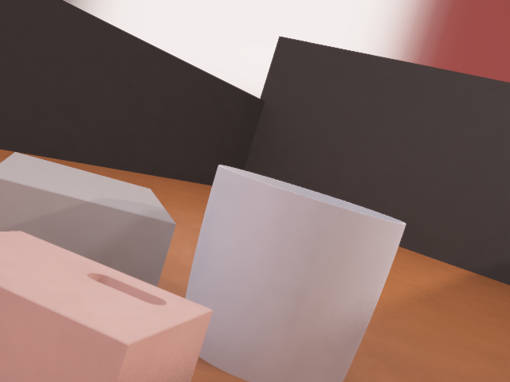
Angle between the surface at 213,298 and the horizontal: 85°
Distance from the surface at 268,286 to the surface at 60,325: 13 centimetres
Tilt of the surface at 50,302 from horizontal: 0°
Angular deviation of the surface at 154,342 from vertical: 0°
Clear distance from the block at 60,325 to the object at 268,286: 4 centimetres
